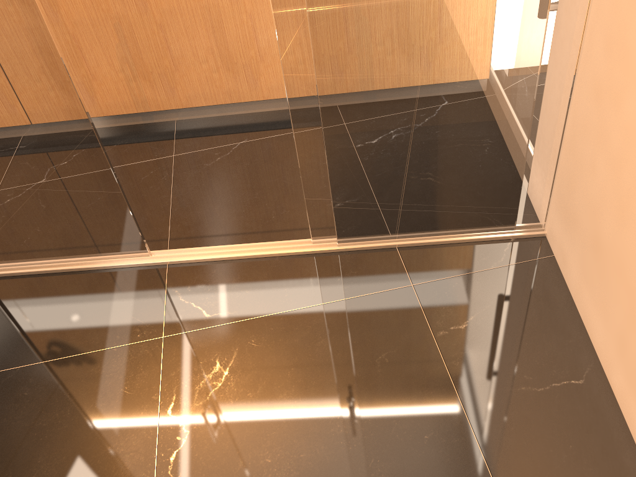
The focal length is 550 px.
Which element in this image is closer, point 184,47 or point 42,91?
point 42,91

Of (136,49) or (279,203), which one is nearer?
(279,203)

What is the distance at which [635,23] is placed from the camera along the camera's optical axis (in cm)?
144

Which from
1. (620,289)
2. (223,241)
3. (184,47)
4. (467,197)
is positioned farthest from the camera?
(184,47)

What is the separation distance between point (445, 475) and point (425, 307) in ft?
2.12

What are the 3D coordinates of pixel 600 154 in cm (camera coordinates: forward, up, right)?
(171, 26, 88)

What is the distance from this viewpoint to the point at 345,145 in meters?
2.04

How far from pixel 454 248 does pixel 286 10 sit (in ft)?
3.83

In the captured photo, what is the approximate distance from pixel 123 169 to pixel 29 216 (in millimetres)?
820

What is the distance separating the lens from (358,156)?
81.6 inches

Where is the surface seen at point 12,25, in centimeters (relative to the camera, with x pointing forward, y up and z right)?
(180, 70, -100)

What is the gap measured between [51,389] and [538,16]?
210 centimetres

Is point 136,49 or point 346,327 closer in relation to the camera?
point 346,327

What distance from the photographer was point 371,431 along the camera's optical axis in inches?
69.0

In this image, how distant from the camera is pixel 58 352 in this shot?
84.8 inches

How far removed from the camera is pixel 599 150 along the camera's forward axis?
5.64 ft

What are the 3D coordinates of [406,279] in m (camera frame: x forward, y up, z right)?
(2.22, -0.17, 0.36)

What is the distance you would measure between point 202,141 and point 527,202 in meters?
1.87

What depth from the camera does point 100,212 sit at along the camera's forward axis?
7.62 feet

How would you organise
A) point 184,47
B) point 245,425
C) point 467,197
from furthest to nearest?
1. point 184,47
2. point 467,197
3. point 245,425

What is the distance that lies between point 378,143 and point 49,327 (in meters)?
1.52

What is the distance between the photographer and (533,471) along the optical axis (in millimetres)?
1600

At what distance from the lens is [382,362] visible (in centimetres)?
194
